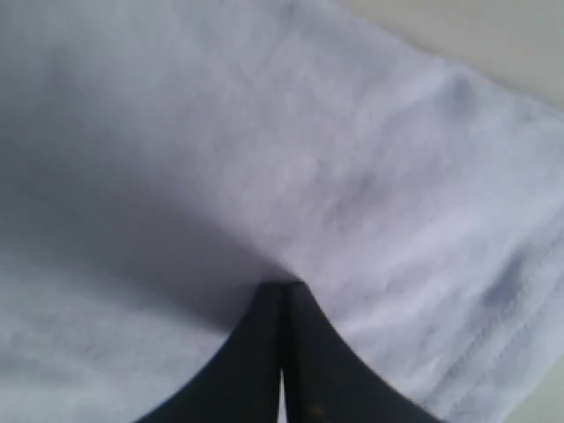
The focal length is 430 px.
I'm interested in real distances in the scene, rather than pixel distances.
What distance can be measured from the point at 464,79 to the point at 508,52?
0.010m

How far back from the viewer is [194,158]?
102 millimetres

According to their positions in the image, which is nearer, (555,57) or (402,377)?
(555,57)

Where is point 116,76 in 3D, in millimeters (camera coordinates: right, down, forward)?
(-36, -26, 96)

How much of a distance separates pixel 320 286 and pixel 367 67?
58 mm

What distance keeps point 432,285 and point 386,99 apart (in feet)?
0.189

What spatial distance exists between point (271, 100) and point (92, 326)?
0.238 ft

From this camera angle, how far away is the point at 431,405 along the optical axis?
0.140 metres

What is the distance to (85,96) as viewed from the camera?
9.7cm

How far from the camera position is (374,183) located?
0.110 meters

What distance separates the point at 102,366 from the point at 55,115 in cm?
6.6

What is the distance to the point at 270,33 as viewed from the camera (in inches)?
3.80

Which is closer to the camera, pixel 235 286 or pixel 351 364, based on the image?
pixel 351 364

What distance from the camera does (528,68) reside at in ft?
0.320

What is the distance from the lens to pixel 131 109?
0.098 meters

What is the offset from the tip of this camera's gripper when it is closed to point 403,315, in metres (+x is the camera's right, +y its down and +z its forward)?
(0.036, 0.003, 0.007)

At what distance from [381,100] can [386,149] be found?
1.2 centimetres

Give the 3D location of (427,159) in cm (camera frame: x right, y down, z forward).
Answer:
(3.6, -0.9, 10.7)

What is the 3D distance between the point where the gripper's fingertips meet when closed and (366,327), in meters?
0.026

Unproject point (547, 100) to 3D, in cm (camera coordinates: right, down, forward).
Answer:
(6.2, -2.2, 10.1)

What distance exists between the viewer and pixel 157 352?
0.387 ft

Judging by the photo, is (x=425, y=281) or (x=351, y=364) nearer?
(x=351, y=364)

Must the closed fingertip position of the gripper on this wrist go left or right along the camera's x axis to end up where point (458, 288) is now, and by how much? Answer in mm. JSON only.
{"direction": "right", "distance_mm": 53}

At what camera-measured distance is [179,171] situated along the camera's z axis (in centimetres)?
10.2
